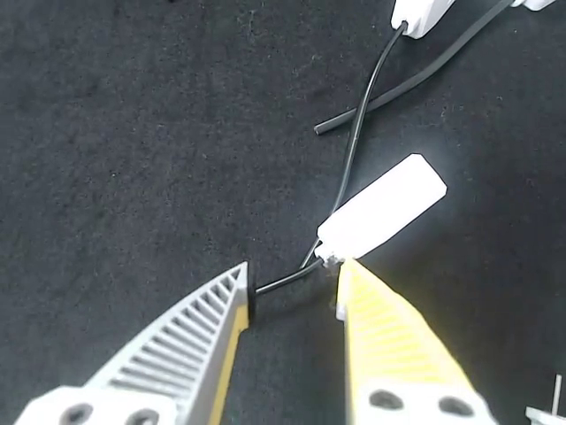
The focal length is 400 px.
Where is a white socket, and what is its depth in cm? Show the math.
Location: (382, 215)
Edges: (318, 257), (434, 170)
Span in the image = √((434 - 318)² + (257 - 170)²) = 145 px
Actual span ≈ 5.7 cm
Depth = focal length · actual span / span in the image = 400 · 5.7 / 145 = 15.7 cm
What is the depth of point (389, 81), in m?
0.20
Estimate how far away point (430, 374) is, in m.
0.08
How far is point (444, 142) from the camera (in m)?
0.19
